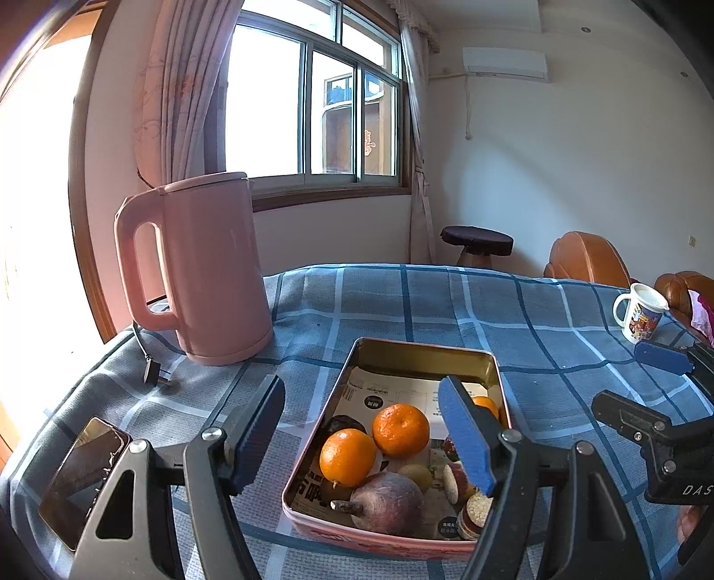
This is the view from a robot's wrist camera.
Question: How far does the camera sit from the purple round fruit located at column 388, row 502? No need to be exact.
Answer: About 0.13 m.

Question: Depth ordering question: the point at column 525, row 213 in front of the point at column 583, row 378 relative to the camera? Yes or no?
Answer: No.

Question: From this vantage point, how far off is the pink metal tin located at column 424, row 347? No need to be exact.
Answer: About 0.28 m.

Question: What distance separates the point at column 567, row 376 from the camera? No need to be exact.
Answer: About 0.28 m.

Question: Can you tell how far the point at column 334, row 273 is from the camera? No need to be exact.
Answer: About 0.45 m.

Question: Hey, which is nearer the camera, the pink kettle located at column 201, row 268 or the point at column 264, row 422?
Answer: The point at column 264, row 422.

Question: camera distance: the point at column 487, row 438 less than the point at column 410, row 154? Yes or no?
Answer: Yes.

